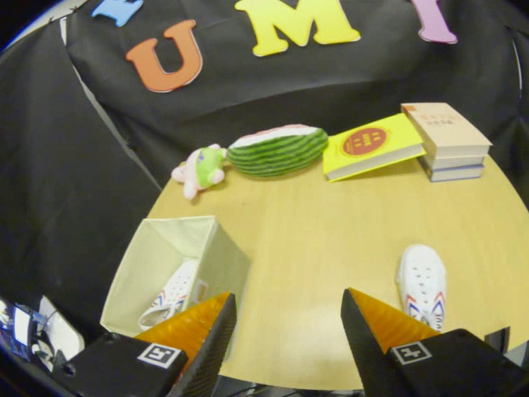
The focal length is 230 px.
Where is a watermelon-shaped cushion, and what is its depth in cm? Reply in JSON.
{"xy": [275, 151], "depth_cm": 57.7}
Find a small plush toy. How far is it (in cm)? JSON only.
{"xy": [199, 172], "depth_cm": 65.6}
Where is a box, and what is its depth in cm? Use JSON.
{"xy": [168, 239], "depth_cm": 45.5}
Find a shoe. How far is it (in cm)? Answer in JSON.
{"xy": [419, 273], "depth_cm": 31.6}
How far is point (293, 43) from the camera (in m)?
0.562
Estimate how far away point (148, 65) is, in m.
0.615
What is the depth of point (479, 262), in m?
0.324
